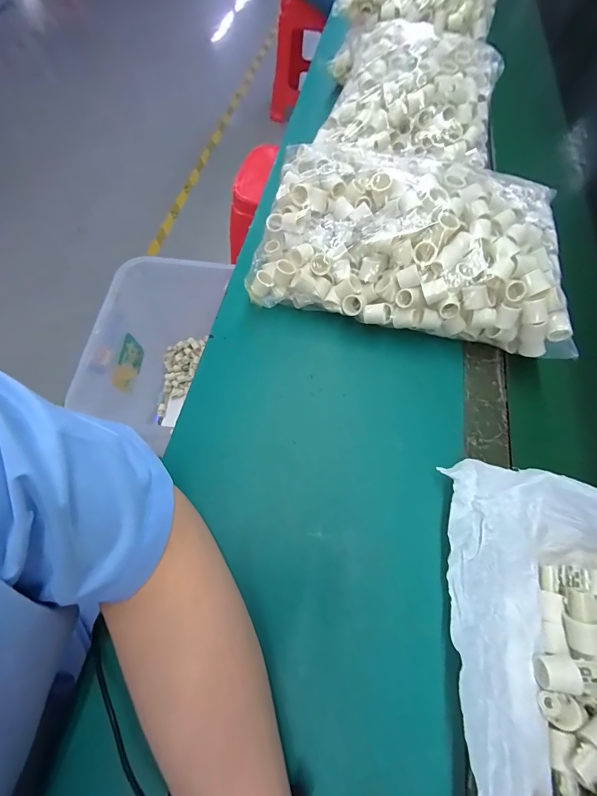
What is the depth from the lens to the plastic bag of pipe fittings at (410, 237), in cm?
41.4
